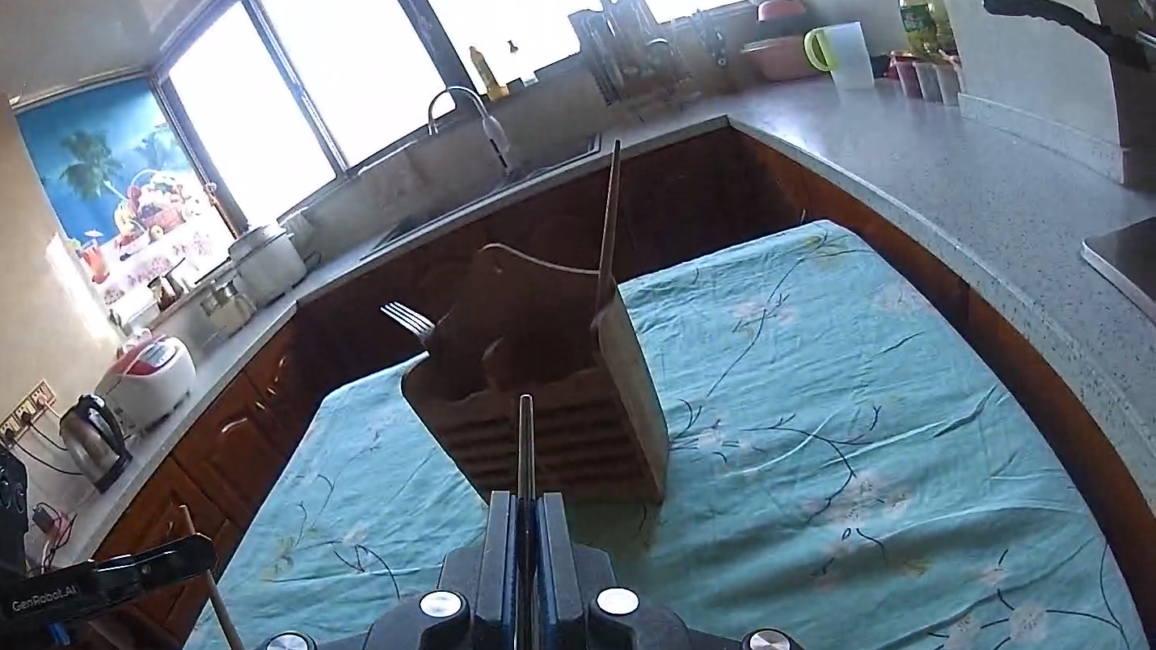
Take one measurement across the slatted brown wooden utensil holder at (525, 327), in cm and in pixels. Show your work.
Real size ≈ 15.1 cm
Edge pixels: (410, 370), (633, 330)
Apparent size = √((633 - 410)² + (370 - 330)²) = 227 px
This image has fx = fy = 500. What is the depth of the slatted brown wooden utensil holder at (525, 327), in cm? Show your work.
Depth = focal length × real size / apparent size = 500 × 15.1 / 227 = 33.3 cm
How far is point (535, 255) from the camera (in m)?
1.325
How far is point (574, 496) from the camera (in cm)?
34.6
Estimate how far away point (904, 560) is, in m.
0.194
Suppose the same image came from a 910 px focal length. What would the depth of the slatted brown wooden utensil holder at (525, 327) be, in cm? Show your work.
Depth = focal length × real size / apparent size = 910 × 15.1 / 227 = 60.5 cm
